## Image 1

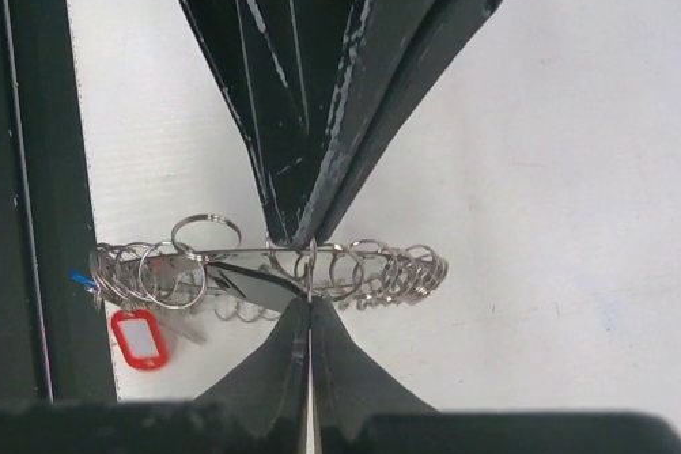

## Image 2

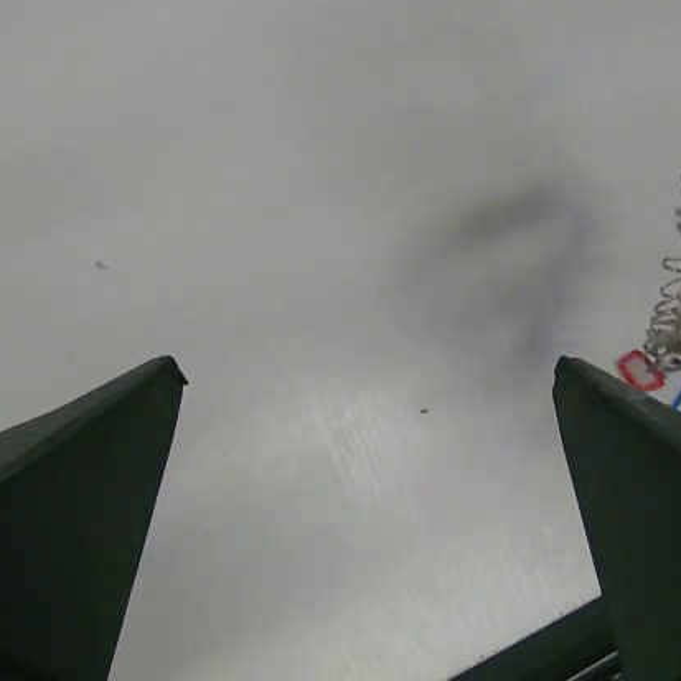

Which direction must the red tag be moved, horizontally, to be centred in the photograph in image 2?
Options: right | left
left
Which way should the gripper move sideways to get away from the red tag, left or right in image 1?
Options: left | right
right
